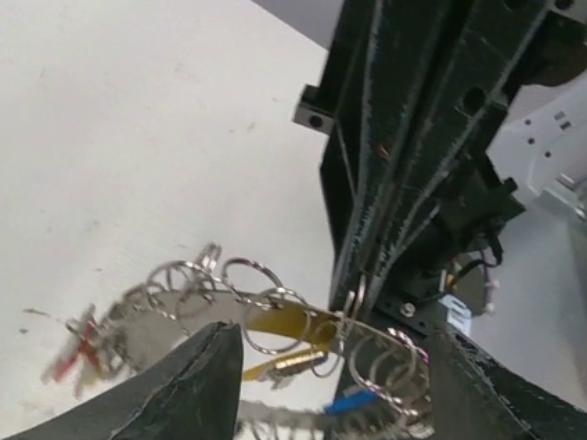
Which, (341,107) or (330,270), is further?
(330,270)

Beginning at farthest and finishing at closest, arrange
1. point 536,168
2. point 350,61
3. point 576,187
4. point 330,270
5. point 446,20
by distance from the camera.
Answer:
point 576,187, point 330,270, point 536,168, point 350,61, point 446,20

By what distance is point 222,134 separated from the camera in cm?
60.1

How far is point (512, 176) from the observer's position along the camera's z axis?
1.696 ft

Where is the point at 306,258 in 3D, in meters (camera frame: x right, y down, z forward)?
(0.013, 0.036, 0.561)

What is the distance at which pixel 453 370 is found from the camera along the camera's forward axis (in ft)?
0.372

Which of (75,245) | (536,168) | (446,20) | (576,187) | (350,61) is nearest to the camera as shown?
(446,20)

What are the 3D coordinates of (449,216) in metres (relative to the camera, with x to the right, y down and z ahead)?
(0.144, -0.003, 0.546)

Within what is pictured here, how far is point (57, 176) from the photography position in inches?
19.57

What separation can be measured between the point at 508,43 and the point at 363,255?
0.267ft

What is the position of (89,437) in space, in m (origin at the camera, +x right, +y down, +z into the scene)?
(-0.026, 0.028, 0.078)

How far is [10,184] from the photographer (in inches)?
18.72

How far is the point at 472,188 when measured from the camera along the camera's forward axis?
1.730 feet

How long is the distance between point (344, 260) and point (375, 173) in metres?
0.031

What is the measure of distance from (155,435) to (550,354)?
0.650 meters

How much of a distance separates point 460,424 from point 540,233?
2.377 ft

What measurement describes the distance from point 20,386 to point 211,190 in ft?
0.769

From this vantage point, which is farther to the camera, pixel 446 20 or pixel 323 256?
pixel 323 256

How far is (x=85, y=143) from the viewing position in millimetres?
526

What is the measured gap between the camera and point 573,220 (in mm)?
818

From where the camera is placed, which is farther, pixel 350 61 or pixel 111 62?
pixel 111 62

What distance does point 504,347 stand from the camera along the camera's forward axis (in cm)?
61.7

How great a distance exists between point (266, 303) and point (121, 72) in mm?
446
